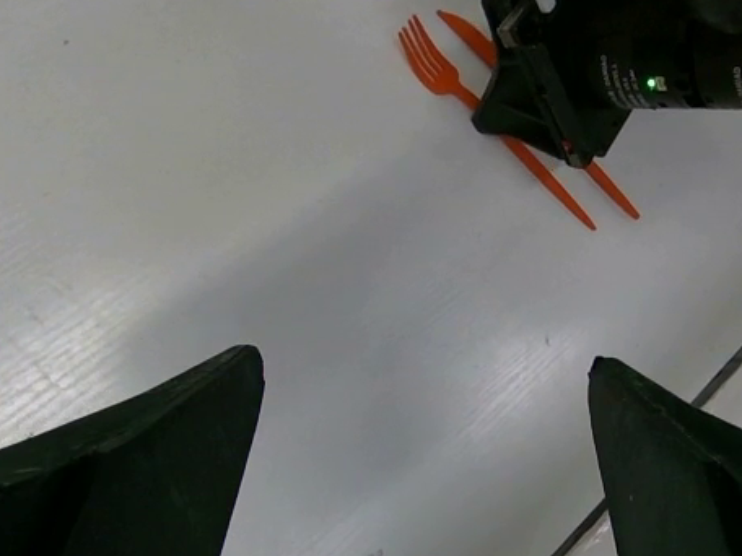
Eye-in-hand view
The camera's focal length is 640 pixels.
Question: If a person described the knife at (611, 191) as being to the left of the fork at (428, 60) here, did they get it right?
Answer: No

Question: Does hugging the right side of the frame give more or less clearance from the knife at (611, 191) than hugging the left side?
Answer: Less

